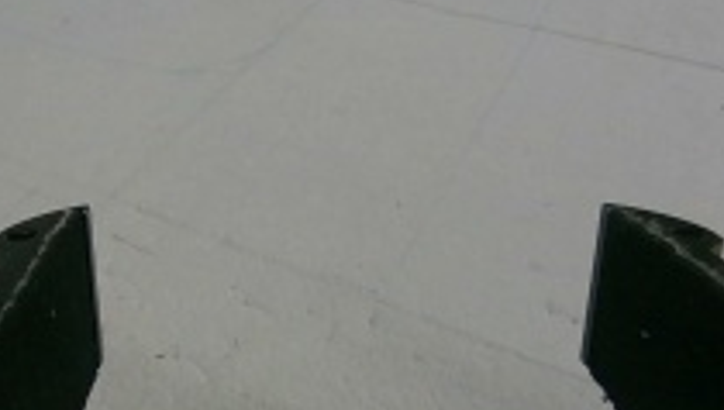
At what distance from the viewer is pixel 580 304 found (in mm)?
165

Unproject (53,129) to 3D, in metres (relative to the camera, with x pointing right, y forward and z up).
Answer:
(-0.089, 0.208, 0.022)

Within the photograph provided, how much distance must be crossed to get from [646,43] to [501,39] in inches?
1.68

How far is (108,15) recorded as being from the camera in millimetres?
254

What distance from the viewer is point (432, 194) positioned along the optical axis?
0.190 meters

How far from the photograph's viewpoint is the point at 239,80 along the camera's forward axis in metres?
0.225

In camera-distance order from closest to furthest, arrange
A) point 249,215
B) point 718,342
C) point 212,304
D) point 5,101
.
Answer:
point 718,342 < point 212,304 < point 249,215 < point 5,101

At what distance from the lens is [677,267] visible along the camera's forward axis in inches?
3.53

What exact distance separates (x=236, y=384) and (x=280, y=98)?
98 mm

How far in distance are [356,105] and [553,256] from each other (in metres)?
0.073

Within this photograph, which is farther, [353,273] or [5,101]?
[5,101]

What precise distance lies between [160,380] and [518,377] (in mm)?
71

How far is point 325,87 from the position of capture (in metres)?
0.222

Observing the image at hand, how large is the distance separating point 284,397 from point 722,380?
0.277 ft

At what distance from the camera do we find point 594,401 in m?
0.148

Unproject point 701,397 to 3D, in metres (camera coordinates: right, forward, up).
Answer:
(0.036, 0.085, -0.021)

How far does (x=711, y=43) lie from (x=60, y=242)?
21.6 centimetres

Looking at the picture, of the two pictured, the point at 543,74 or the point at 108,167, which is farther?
the point at 543,74

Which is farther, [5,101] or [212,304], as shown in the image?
[5,101]

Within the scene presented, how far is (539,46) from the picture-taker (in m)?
0.239

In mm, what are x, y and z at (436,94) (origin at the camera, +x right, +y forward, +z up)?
(20, 221, 32)

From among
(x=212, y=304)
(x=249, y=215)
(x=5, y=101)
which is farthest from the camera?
(x=5, y=101)

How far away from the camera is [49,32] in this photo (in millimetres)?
247
